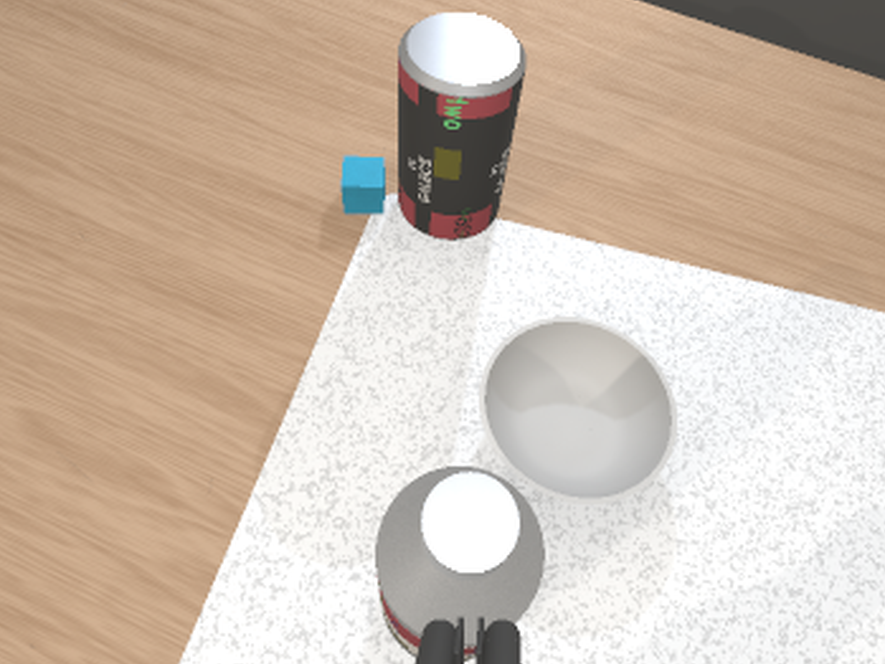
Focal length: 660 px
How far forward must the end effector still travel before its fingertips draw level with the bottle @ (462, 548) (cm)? 3.0 cm
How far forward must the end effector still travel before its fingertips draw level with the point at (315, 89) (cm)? 31.8 cm
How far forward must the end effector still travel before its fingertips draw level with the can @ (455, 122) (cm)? 17.1 cm
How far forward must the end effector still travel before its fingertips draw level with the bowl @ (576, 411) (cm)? 19.5 cm
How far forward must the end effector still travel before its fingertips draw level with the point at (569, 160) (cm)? 31.1 cm
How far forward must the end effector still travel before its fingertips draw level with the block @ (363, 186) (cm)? 23.8 cm
